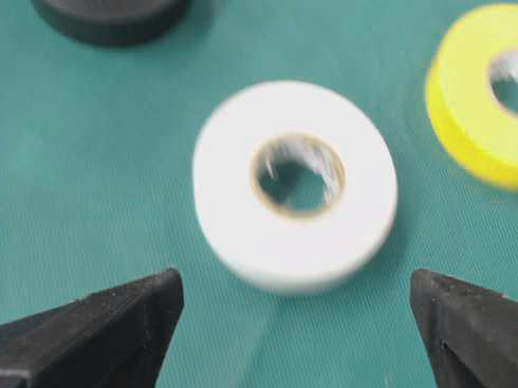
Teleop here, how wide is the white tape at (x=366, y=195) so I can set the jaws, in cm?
about 7.7 cm
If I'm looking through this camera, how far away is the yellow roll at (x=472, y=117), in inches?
about 11.0 in
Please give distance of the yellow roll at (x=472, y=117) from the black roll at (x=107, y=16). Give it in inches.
about 5.9 in
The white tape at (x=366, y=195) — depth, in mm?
about 260 mm
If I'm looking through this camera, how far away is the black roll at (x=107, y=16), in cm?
about 26.8 cm
